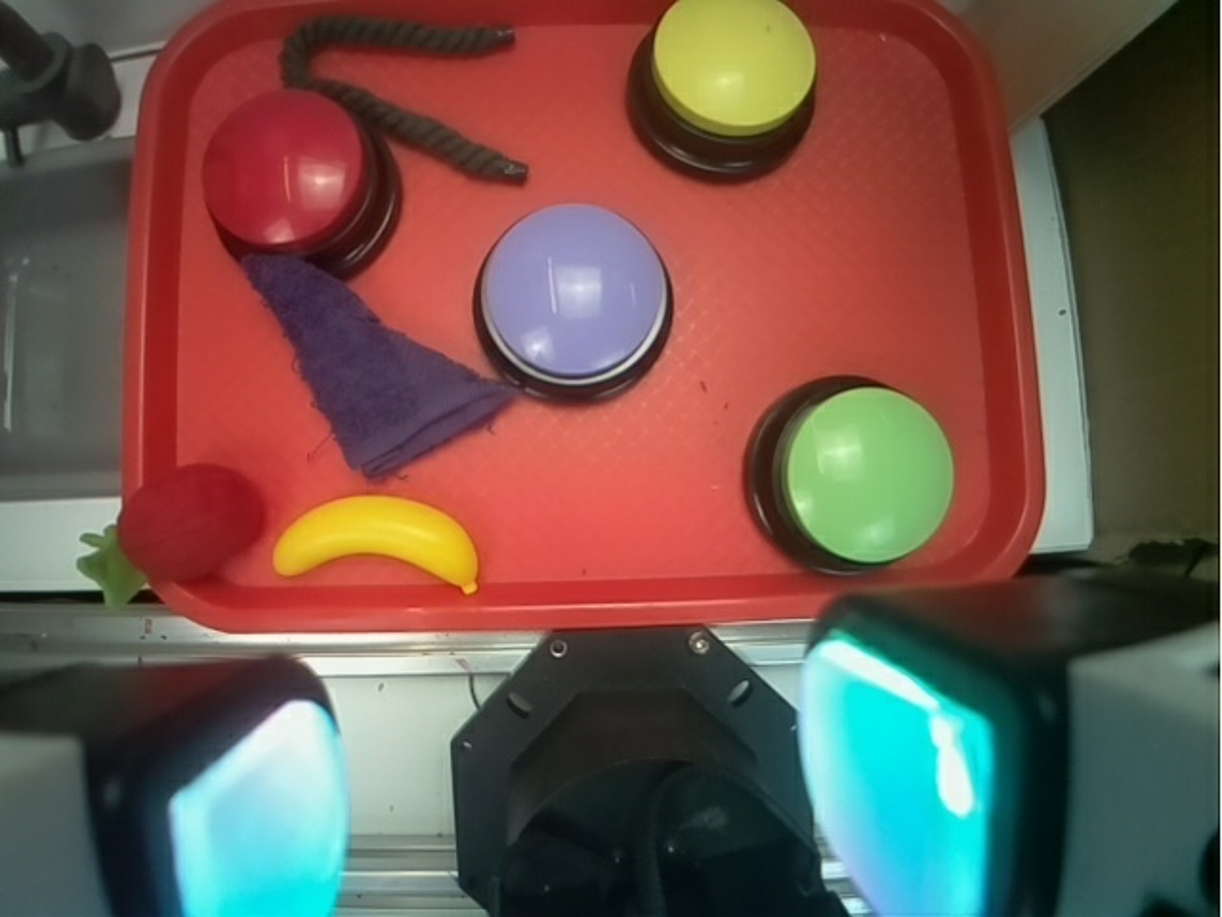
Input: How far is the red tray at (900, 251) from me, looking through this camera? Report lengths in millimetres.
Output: 294 mm, roughly.
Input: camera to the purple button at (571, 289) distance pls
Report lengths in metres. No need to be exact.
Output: Approximately 0.25 m.
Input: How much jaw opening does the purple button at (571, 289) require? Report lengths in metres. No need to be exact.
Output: 0.08 m
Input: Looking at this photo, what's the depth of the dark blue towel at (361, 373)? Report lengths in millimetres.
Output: It's roughly 267 mm from the lens.
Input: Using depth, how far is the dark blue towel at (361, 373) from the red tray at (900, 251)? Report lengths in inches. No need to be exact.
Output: Close to 10 in.
